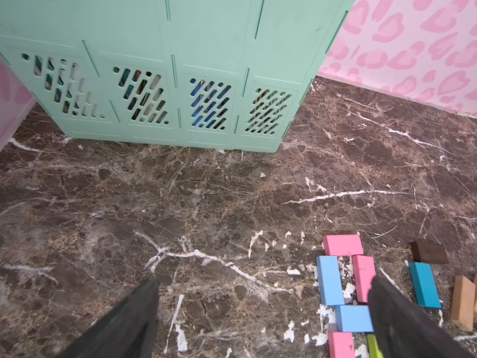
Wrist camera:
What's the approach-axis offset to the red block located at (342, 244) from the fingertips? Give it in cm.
19.1 centimetres
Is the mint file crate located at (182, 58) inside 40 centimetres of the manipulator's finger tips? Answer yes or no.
yes
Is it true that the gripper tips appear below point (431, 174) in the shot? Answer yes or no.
yes
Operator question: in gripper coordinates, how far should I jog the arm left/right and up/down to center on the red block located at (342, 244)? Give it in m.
right by 0.121 metres / down by 0.169 metres
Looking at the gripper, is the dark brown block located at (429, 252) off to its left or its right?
right
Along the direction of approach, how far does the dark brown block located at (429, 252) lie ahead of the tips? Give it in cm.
21.9 centimetres
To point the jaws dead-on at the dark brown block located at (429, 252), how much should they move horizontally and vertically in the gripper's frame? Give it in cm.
right by 29.3 centimetres / down by 21.6 centimetres
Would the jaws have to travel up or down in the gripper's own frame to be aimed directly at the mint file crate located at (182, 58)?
up
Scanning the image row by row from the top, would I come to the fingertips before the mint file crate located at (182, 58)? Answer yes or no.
no
